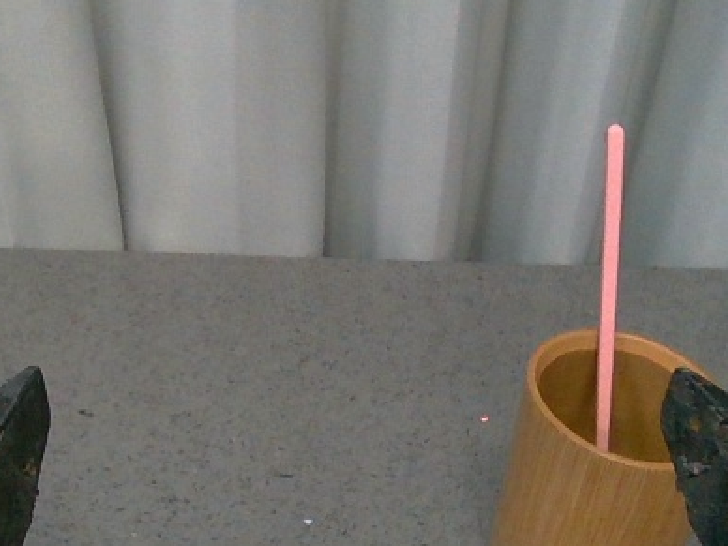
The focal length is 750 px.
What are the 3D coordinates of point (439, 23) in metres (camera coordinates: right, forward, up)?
(0.054, 0.529, 0.178)

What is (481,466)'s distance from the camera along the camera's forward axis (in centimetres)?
45.8

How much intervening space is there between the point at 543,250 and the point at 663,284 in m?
0.096

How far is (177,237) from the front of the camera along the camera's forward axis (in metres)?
0.625

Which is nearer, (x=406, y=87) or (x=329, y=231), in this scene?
(x=406, y=87)

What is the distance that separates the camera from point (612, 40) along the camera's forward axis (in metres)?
0.545

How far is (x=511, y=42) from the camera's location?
584mm

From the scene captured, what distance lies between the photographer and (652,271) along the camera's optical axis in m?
0.645

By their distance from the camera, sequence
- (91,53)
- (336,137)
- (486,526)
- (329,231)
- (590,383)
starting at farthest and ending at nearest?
(329,231), (336,137), (91,53), (486,526), (590,383)

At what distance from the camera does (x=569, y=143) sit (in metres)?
0.599

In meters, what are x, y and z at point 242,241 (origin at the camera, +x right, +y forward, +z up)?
(-0.102, 0.623, 0.027)

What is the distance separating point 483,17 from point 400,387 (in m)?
0.273

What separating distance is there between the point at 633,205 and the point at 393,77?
10.04 inches

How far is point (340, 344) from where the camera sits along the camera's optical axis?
540mm

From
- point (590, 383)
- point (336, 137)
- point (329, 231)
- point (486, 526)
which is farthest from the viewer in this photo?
point (329, 231)

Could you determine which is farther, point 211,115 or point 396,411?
point 211,115

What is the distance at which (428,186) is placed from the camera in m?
0.605

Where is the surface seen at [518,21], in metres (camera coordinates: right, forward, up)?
(0.118, 0.574, 0.193)

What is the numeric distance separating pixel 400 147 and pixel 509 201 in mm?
119

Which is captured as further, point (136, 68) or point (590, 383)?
point (136, 68)

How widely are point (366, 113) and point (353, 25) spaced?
0.071m

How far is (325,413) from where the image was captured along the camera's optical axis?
0.483 meters

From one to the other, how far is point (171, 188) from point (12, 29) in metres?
0.172
